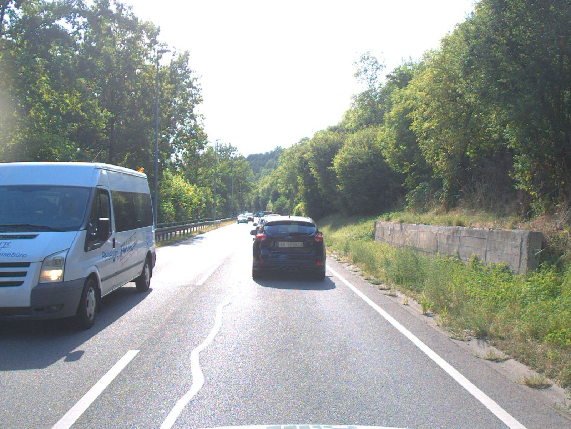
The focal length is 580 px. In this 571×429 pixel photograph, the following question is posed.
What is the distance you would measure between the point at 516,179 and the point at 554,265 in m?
4.26

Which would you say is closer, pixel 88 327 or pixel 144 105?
pixel 88 327

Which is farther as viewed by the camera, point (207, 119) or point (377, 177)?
point (207, 119)

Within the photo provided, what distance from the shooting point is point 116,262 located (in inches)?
377

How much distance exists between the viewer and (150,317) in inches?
334

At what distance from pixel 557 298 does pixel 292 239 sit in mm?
6089

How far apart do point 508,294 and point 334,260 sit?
35.7ft

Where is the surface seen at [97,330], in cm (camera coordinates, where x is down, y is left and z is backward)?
(143, 243, -745)

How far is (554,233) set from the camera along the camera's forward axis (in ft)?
36.5

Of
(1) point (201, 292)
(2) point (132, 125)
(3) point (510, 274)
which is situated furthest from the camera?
(2) point (132, 125)

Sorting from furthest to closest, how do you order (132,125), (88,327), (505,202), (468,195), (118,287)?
1. (132,125)
2. (468,195)
3. (505,202)
4. (118,287)
5. (88,327)

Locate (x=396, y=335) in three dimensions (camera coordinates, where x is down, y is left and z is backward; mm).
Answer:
(1448, -1396, -7278)

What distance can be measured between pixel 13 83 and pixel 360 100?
102 ft

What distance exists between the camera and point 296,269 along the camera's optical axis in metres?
13.3

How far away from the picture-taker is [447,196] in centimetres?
2283

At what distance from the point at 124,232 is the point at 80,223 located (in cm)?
75

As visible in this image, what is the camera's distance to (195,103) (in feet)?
156

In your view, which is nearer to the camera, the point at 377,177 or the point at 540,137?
the point at 540,137

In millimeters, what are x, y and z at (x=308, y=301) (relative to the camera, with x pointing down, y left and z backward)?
(1442, -395, -10051)

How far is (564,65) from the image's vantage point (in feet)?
42.6

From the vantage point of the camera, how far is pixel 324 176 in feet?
152

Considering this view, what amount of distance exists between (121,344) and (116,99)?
35.0 meters

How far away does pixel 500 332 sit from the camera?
7094 mm
